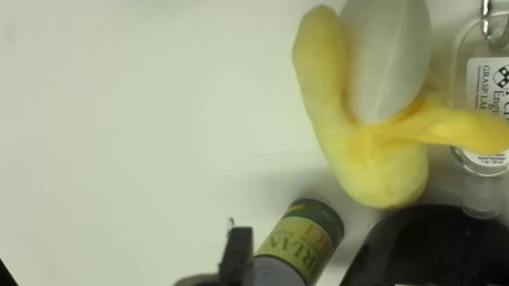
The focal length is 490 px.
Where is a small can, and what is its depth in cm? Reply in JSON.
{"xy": [296, 246], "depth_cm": 29.5}
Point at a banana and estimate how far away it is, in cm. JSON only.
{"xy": [380, 163], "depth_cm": 22.6}
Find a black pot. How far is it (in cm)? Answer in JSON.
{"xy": [426, 240], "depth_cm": 25.2}
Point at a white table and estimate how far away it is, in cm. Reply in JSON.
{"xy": [126, 108], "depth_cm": 35.5}
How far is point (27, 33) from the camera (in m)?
0.358
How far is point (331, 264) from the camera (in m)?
0.350
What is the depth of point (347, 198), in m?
0.310
